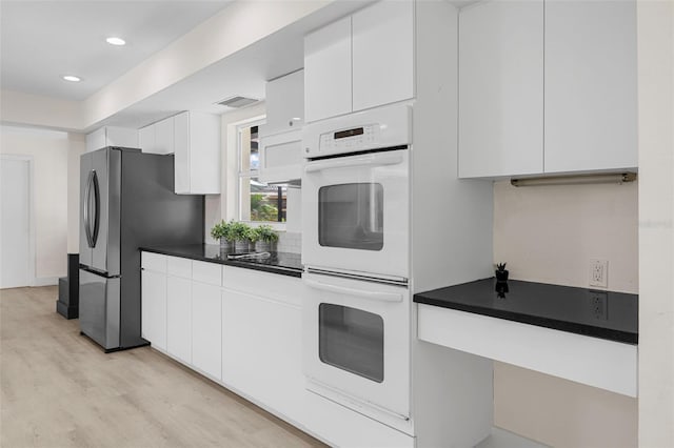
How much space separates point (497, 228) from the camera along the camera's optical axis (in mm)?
2275

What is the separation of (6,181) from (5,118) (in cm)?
287

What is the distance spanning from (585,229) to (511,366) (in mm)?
742

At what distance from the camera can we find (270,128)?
3.02 meters

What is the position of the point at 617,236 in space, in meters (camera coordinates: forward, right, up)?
(1.88, 1.14, -0.05)

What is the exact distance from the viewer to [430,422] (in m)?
1.94

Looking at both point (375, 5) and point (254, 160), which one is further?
point (254, 160)

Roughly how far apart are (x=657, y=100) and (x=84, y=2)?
9.81 ft

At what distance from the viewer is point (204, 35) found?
9.80 feet

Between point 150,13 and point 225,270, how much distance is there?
1.68 m

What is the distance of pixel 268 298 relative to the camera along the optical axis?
2.64 metres

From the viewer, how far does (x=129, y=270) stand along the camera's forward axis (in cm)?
399

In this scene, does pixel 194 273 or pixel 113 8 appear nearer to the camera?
pixel 113 8

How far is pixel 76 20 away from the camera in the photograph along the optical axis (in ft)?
9.89

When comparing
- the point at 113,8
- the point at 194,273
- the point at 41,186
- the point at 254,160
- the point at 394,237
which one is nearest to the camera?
the point at 394,237

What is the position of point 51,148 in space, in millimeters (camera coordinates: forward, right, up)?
(7289, -4496, 1184)

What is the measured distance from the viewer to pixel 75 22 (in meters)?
3.05

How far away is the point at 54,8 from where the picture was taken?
286 centimetres

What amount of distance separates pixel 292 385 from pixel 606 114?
1.93m

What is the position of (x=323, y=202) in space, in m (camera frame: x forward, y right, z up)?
(2.21, -0.06, 0.10)

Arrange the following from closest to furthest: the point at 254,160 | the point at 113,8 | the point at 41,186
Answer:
the point at 113,8
the point at 254,160
the point at 41,186

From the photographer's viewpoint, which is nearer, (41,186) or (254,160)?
(254,160)

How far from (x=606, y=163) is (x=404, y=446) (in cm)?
135
